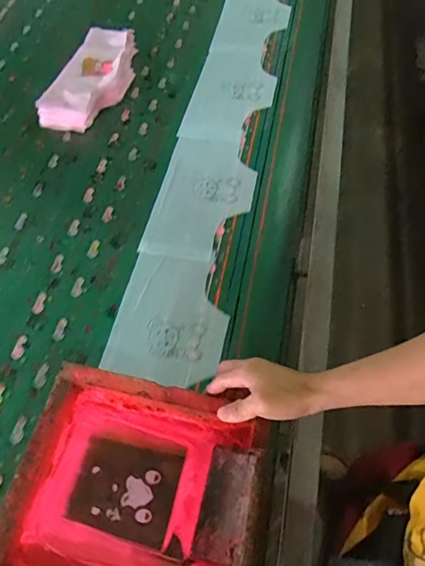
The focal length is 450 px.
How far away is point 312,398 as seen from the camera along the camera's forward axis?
18.72 inches

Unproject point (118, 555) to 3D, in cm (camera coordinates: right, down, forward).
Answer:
(-10.2, 29.6, 48.6)

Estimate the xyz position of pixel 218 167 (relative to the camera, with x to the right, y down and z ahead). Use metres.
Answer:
(0.011, -0.213, 0.825)

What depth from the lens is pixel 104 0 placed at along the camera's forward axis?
1.13 metres

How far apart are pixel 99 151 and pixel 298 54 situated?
468mm

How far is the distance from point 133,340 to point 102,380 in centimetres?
12.2

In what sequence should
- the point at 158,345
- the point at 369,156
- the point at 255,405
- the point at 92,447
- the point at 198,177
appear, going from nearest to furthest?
the point at 255,405 < the point at 92,447 < the point at 158,345 < the point at 198,177 < the point at 369,156

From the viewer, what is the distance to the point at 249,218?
0.77 m

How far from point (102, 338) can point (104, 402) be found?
126 mm

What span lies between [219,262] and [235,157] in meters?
0.23

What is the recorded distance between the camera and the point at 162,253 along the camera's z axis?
28.79 inches

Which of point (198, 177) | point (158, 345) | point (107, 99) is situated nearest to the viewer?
point (158, 345)

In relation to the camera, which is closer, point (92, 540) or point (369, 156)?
point (92, 540)

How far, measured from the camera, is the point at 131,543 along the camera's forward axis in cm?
49.5

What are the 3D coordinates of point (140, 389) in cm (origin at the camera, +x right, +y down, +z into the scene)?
(-8.7, 12.9, 54.1)

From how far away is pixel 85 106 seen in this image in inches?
34.48

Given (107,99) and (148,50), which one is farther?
(148,50)

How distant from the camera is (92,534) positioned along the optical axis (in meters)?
0.49

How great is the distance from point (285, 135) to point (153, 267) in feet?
1.33

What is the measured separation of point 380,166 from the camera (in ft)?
6.39

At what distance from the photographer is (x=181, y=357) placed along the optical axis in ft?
2.11

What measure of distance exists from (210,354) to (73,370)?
19.0cm

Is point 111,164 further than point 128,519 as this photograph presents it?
Yes
